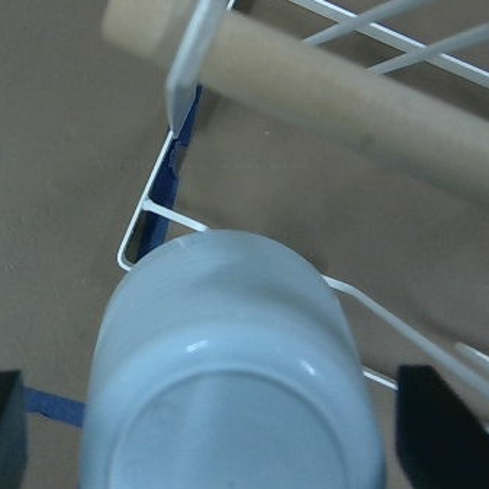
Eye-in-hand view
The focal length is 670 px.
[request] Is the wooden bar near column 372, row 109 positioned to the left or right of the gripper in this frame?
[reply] right
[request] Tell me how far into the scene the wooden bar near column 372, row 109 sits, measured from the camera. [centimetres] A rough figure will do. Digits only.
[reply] 10
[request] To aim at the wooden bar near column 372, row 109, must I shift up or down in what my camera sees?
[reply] up
